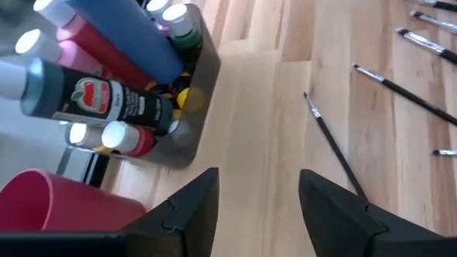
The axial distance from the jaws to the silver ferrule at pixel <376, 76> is 18.7 cm.
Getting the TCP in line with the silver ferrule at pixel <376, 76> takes 14.3 cm right and 2.8 cm up.
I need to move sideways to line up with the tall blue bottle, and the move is 12.6 cm left.
